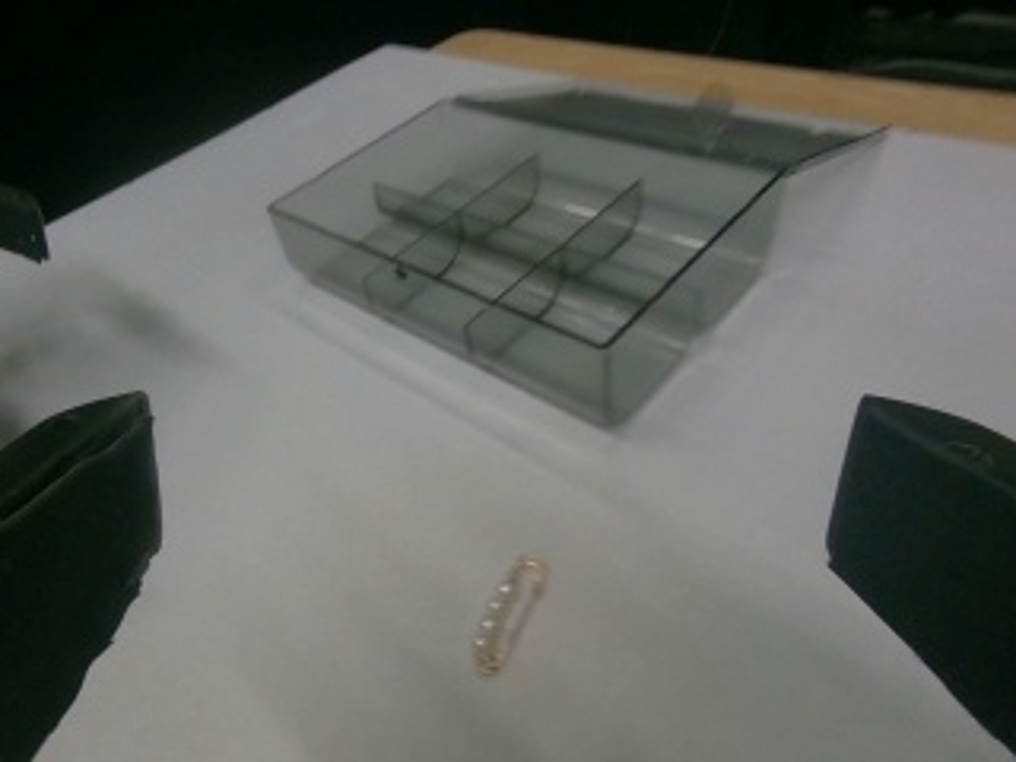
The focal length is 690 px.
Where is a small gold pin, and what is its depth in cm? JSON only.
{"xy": [509, 614], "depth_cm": 20.4}
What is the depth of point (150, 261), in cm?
39.2
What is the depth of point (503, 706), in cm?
18.6
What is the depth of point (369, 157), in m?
0.347
